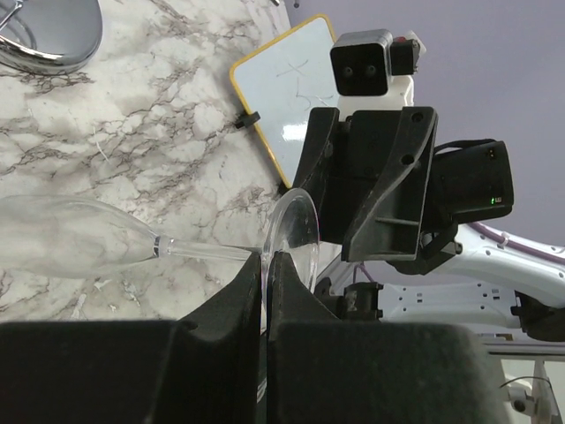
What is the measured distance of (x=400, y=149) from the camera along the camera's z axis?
21.6 cm

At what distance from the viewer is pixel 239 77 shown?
529 mm

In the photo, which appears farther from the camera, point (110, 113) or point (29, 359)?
point (110, 113)

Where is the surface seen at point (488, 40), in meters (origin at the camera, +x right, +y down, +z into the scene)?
(0.403, -0.350, 0.680)

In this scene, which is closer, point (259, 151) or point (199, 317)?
point (199, 317)

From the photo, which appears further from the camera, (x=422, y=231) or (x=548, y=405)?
(x=548, y=405)

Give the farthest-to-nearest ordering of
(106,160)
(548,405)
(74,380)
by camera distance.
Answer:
(548,405) > (106,160) > (74,380)

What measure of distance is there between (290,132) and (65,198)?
376mm

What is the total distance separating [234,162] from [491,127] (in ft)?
1.799

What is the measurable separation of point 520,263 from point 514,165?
43.7 centimetres

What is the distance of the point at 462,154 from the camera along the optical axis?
0.285 m

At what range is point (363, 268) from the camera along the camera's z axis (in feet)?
3.042

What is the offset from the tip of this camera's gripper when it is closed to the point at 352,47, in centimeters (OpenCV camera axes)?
(5.5, -14.0, 9.7)

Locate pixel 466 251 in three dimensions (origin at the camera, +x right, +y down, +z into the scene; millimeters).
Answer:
(190, 36, 362)

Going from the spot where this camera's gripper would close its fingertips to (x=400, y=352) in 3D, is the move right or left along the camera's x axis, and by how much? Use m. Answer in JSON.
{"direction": "right", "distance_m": 0.018}

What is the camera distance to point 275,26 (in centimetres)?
73.8

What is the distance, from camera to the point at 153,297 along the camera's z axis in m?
0.379

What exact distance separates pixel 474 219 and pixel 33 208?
1.263 feet

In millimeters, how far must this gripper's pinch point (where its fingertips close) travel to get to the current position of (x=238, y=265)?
371

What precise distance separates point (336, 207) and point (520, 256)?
0.849 ft

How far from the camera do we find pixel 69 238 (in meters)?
0.313

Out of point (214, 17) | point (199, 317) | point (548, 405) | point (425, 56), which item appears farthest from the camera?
point (425, 56)

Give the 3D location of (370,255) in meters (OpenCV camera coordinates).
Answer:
(0.047, 0.022, 0.193)

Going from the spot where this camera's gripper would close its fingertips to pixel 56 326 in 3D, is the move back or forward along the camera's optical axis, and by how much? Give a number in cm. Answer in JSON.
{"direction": "back", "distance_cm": 11.6}

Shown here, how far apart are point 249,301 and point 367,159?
0.602 ft

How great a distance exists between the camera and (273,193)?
0.622 meters

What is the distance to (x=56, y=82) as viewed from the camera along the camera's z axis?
325mm
